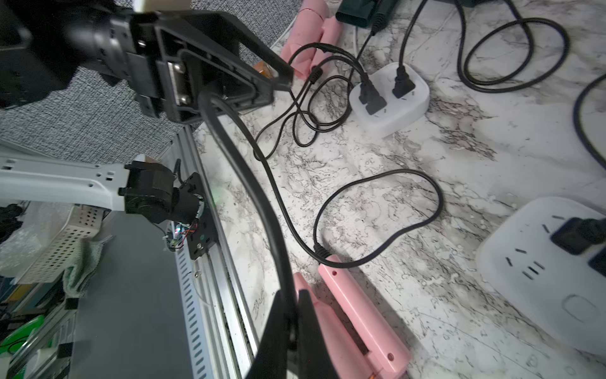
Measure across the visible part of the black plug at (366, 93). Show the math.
Physical size ≈ 4.5 cm
Edges: (360, 85), (379, 110)
Size in the image = √((379 − 360)² + (110 − 85)²) = 31 px
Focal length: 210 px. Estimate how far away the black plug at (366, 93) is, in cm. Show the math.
Depth = focal length × physical size / size in the image = 210 × 4.5 / 31 = 30.5 cm
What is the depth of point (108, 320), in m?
0.508
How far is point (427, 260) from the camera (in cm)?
25.2
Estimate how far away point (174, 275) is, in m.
0.453
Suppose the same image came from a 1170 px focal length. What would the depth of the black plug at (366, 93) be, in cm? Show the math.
Depth = focal length × physical size / size in the image = 1170 × 4.5 / 31 = 169.8 cm
